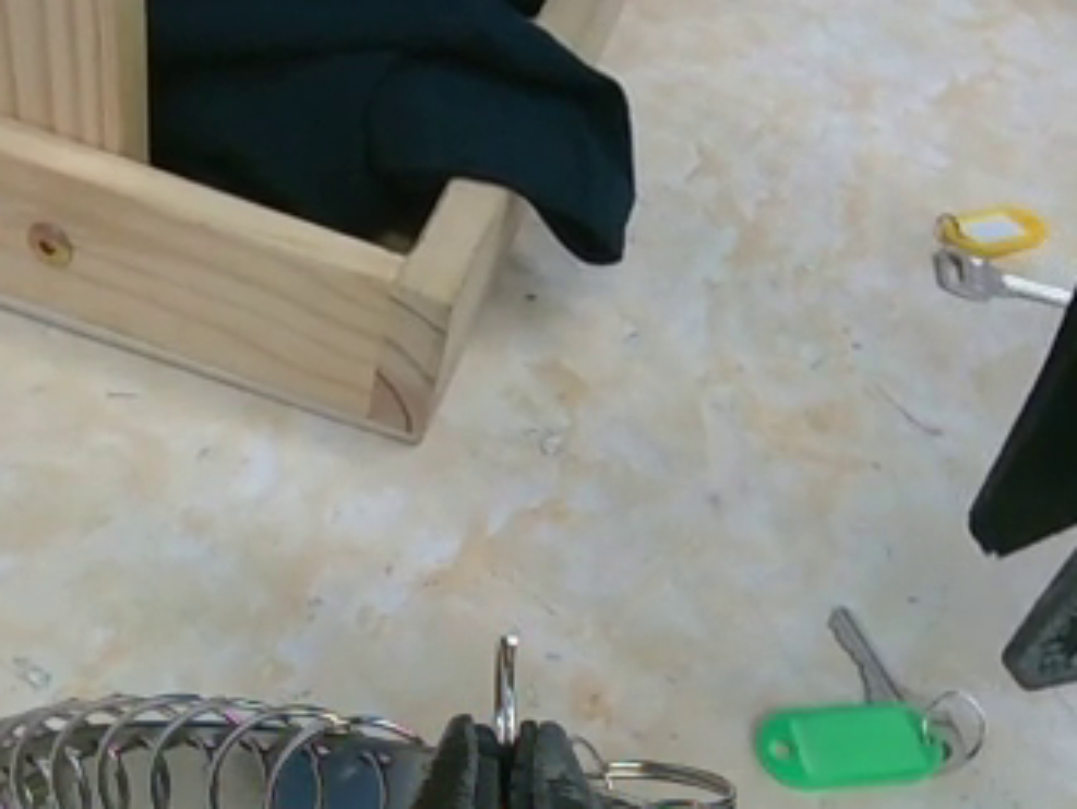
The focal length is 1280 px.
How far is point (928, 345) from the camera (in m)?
0.43
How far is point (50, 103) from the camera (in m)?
0.32
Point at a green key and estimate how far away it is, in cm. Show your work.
Position in the image: (839, 745)
Edges: (847, 704), (854, 786)
Span in pixels = √((854 − 847)² + (786 − 704)²) = 82 px
Actual span ≈ 2.1 cm
Depth = focal length × actual span / span in pixels = 1280 × 2.1 / 82 = 32.8 cm
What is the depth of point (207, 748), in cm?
15.4
